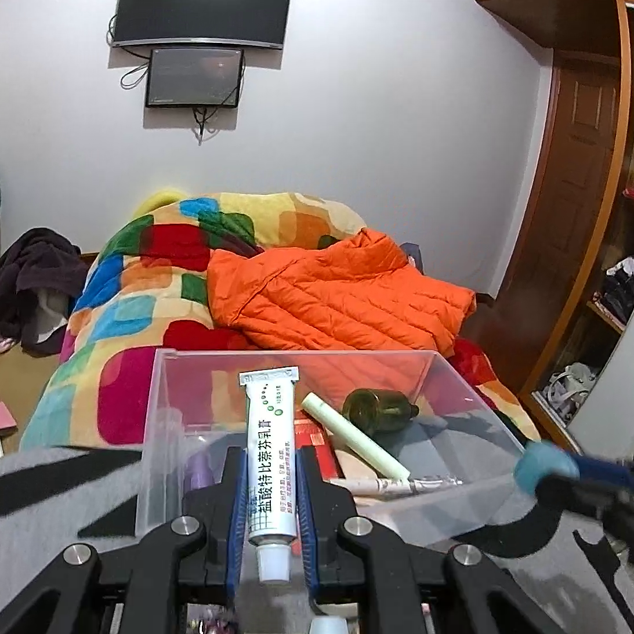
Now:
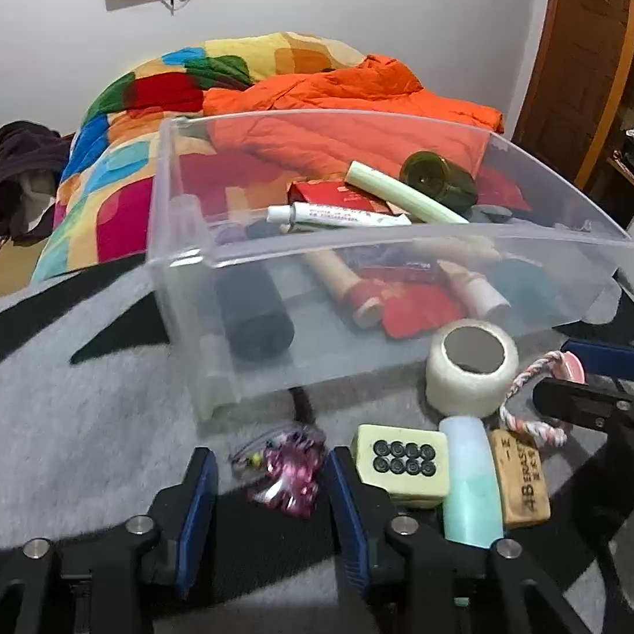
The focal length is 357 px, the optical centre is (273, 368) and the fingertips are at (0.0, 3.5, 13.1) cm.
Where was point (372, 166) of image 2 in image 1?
[323, 397]
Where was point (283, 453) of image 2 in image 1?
[210, 625]
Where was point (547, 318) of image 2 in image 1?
[448, 529]
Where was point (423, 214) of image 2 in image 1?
[354, 447]
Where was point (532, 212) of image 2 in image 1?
[469, 420]
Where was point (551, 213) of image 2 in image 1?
[480, 429]
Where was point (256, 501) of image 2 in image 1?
out of view
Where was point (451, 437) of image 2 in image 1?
out of view
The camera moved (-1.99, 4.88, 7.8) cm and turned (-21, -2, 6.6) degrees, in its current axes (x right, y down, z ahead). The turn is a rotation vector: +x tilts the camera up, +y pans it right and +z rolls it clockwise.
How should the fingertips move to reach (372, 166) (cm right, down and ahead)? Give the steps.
Same point in image 1: (323, 397)
Lens distortion: too large to triangulate
Estimated depth ≈ 21.9 cm
Right of the camera ≈ 7.0 cm
Down from the camera ≈ -14.4 cm
From the fingertips = (right, down, depth) - fingertips = (7.0, -14.4, 21.9) - (0.0, 3.5, 13.1) = (7.0, -17.9, 8.8) cm
Between the fingers? no
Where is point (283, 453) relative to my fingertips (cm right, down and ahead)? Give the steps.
Same point in image 1: (210, 625)
Lens distortion: too large to triangulate
Estimated depth ≈ 12.7 cm
Right of the camera = (x - centre x) * depth / focal length = (283 - 273) * 12.7 / 357 = 0.4 cm
Down from the camera = (y - centre y) * depth / focal length = (453 - 368) * 12.7 / 357 = 3.0 cm
From the fingertips = (right, down, depth) - fingertips = (0.4, 3.0, 12.7) - (0.0, 3.5, 13.1) = (0.4, -0.5, -0.4) cm
Between the fingers? yes
